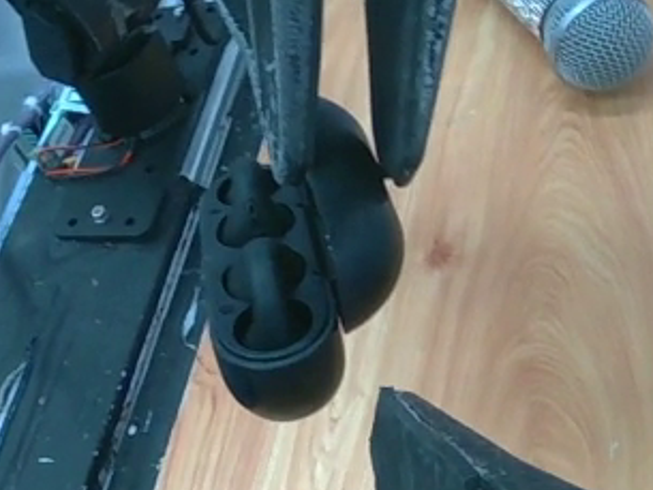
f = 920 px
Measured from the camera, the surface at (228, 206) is 18 centimetres away.
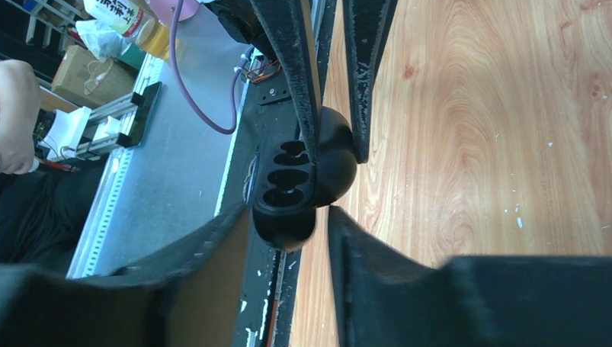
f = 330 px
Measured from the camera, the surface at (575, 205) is 25 centimetres away.
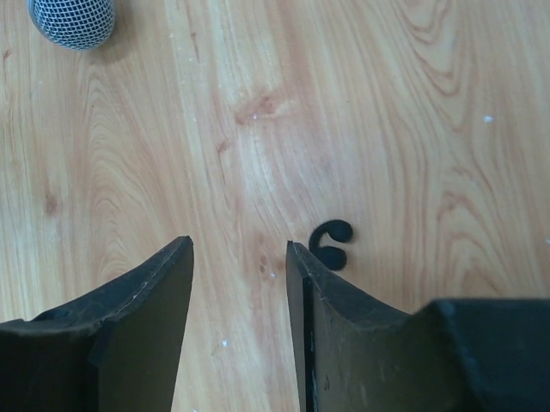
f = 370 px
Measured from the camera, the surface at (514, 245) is 18 centimetres away.
